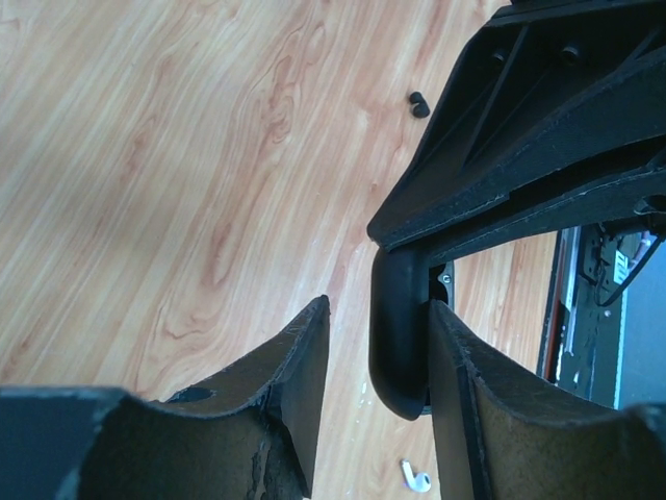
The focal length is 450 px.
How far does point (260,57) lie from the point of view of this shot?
382 millimetres
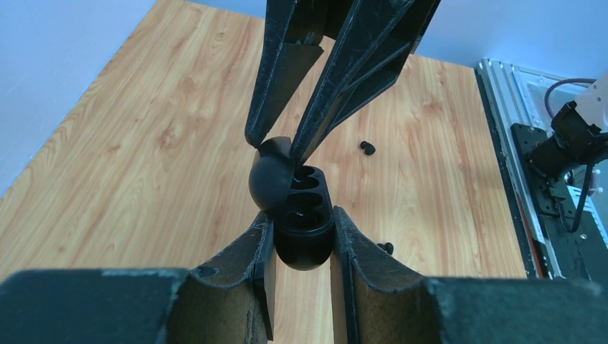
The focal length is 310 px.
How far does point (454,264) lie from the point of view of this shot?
432 millimetres
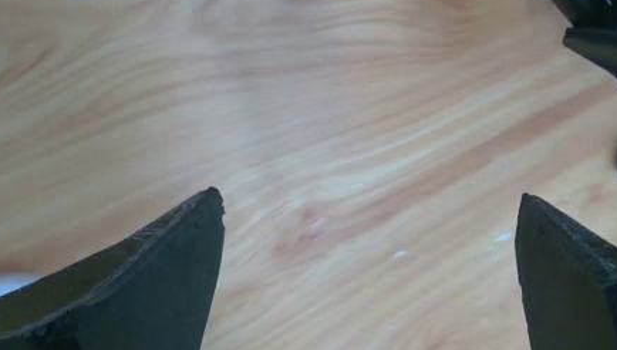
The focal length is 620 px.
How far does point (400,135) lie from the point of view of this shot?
285 millimetres
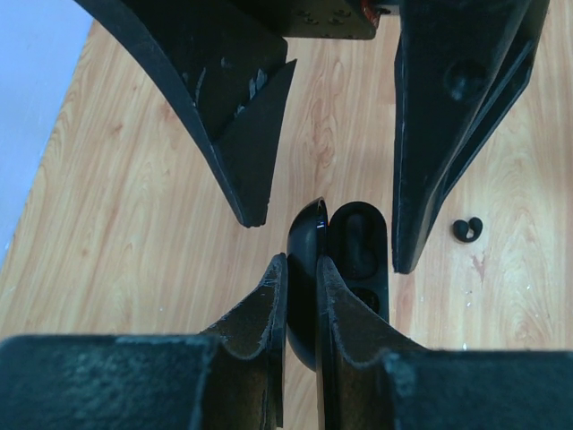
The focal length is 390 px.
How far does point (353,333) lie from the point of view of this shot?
78 millimetres
